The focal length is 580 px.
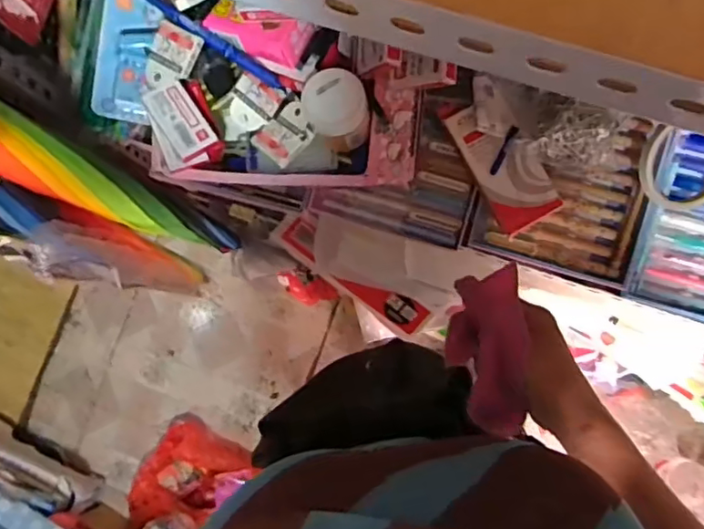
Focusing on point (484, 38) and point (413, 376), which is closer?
point (484, 38)

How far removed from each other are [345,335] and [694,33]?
129.5 centimetres

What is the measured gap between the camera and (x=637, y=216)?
563 millimetres

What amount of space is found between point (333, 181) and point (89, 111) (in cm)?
26.7

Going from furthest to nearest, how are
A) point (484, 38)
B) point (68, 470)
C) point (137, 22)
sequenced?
point (68, 470) > point (137, 22) > point (484, 38)

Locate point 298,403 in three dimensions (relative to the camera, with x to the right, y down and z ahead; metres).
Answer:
(-0.052, 0.136, 0.572)

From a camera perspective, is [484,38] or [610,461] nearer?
[484,38]

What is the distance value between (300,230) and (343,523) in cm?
67.1

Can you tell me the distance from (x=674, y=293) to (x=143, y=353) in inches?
50.69

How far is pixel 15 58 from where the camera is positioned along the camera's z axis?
59.2 centimetres

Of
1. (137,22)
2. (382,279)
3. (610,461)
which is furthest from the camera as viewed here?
(382,279)

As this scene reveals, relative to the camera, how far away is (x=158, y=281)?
79.2cm

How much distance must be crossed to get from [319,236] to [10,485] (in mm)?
960

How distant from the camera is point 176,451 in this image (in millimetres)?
1401

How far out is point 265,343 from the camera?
148.6 centimetres

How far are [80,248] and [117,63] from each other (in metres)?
0.200

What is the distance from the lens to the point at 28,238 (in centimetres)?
57.7

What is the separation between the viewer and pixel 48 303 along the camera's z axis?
1.547 m

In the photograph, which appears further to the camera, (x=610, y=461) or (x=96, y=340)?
(x=96, y=340)

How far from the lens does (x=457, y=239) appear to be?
0.588 meters

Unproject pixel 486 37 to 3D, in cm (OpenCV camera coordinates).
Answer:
(4.6, -7.8, 19.6)

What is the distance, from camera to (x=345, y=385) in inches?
22.68

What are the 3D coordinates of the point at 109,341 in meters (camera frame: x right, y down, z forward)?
(-0.622, 0.198, 1.531)
